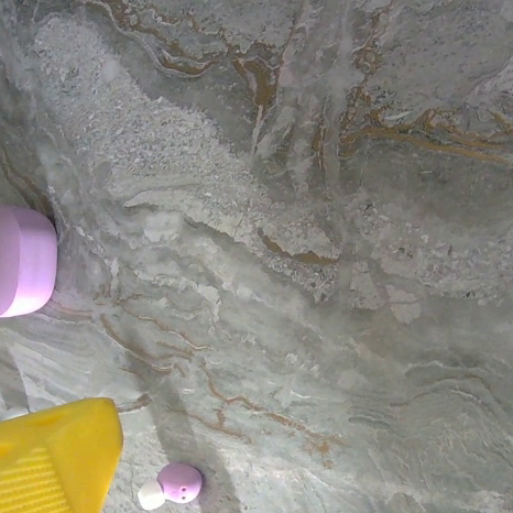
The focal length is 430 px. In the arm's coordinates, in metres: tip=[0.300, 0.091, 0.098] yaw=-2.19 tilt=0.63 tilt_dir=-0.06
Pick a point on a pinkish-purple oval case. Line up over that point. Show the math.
Pinkish-purple oval case: at (13, 244)
Spot straight below the gripper: (401, 355)
Gap right in the picture ≈ -0.192 m
Gap up in the picture ≈ 0.054 m
Picture right, in the arm's axes = (cos(yaw), sin(yaw)) = (cos(-2.19), sin(-2.19)) = (-0.580, -0.814)
Picture up, in the arm's axes = (-sin(yaw), cos(yaw)) = (0.814, -0.580)
Move = gap right * picture right + gap up * picture up = -0.192 * (-0.580, -0.814) + 0.054 * (0.814, -0.580) = (0.155, 0.125) m
Target = tip + move = (0.300, 0.091) + (0.155, 0.125) = (0.455, 0.216) m
Length of the move = sqrt(0.155^2 + 0.125^2) = 0.199 m
Lined up before the move (within 0.02 m)? 0.199 >= 0.02, so no
